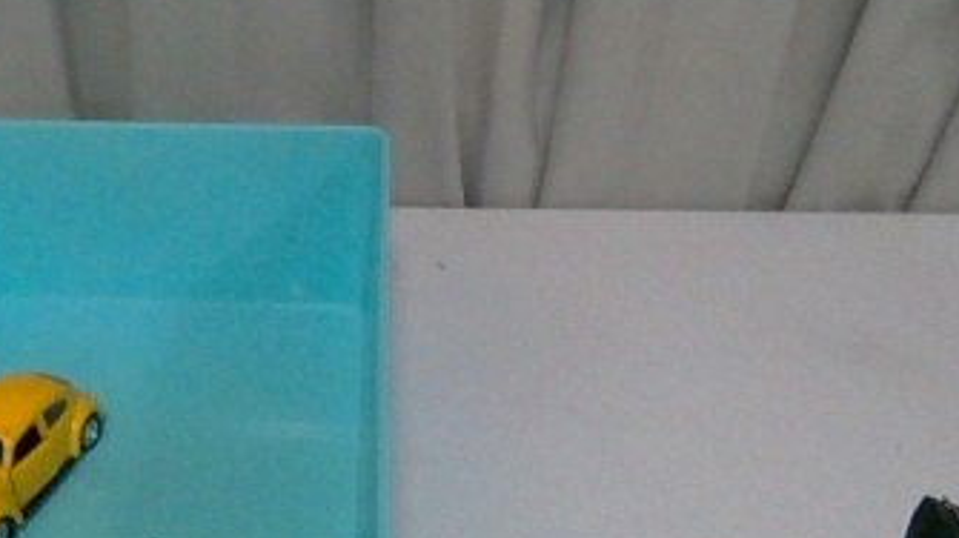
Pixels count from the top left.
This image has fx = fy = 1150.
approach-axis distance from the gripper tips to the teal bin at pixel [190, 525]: 27.0 centimetres
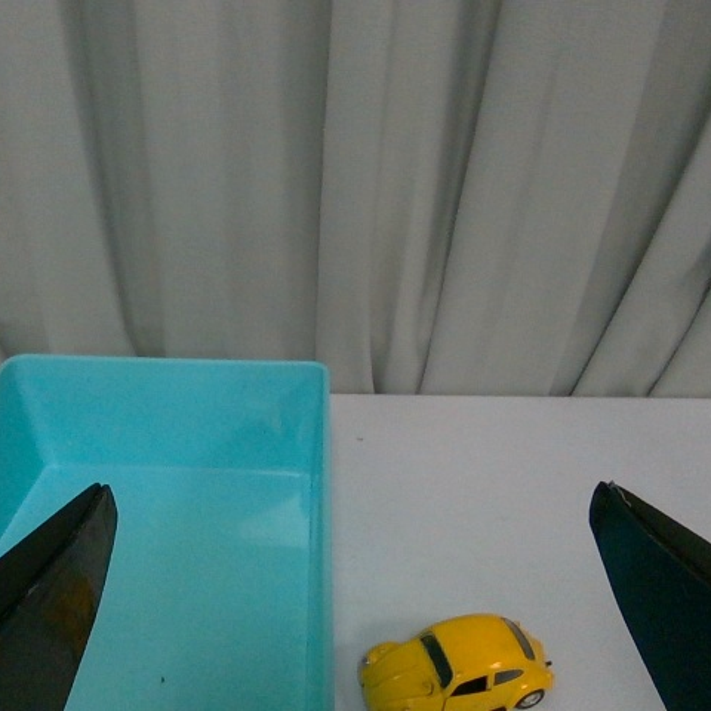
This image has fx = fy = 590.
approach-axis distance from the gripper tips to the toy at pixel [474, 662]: 10.5 centimetres
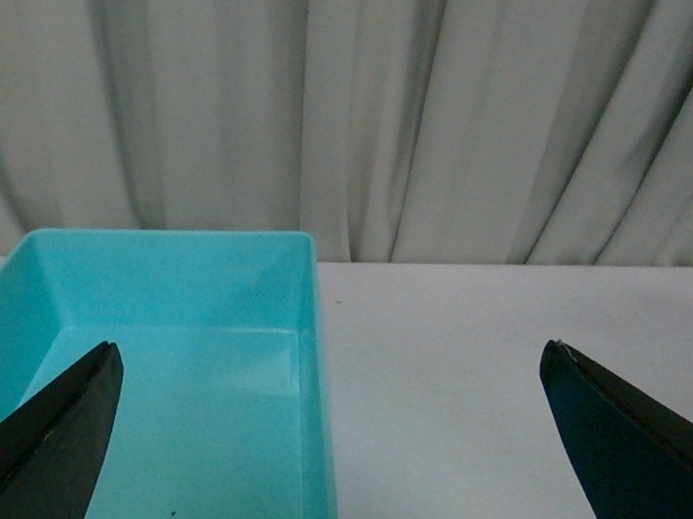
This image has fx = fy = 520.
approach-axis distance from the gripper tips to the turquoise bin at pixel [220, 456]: 16.3 centimetres
